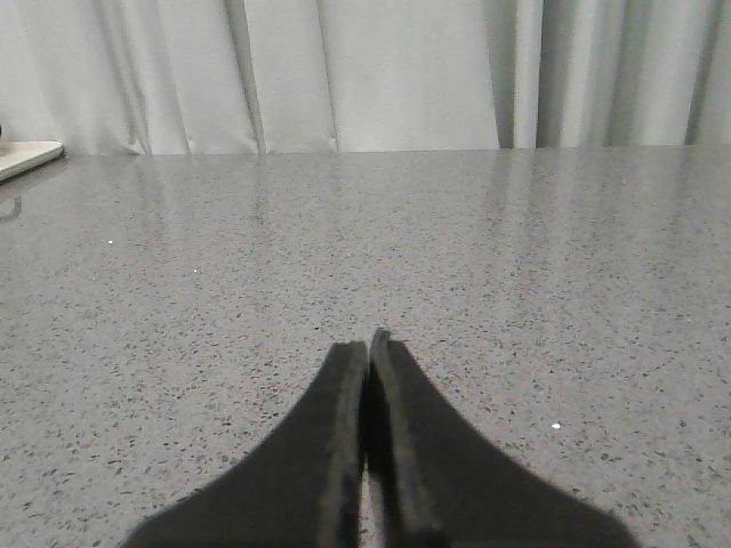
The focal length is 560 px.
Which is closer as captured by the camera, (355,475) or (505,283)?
(355,475)

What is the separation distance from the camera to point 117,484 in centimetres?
20.8

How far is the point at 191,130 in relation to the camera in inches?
26.78

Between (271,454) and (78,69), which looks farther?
(78,69)

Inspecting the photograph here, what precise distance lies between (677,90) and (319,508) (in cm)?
72.0

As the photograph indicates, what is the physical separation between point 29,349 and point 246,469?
0.278m

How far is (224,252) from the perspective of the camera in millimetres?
406

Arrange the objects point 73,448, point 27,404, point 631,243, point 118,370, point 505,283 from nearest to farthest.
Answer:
point 73,448 < point 27,404 < point 118,370 < point 505,283 < point 631,243

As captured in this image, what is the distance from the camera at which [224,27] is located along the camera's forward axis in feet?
2.050

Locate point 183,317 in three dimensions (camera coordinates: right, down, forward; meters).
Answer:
(-0.104, 0.040, 0.320)

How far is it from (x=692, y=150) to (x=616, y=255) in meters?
0.345

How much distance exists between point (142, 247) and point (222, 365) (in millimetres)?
187

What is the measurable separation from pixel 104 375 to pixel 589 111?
0.603m

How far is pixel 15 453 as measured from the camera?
0.224 m

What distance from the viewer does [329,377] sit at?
0.101m

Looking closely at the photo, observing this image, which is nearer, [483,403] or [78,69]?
[483,403]

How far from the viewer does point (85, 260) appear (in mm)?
402

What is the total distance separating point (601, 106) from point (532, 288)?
430mm

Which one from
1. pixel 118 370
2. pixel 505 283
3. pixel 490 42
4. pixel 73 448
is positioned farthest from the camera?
pixel 490 42

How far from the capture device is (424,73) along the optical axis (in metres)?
0.643

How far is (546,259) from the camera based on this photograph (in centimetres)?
37.7

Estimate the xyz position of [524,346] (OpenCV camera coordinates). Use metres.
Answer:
(0.079, 0.049, 0.282)

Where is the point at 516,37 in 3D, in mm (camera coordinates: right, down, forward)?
(170, -239, 637)
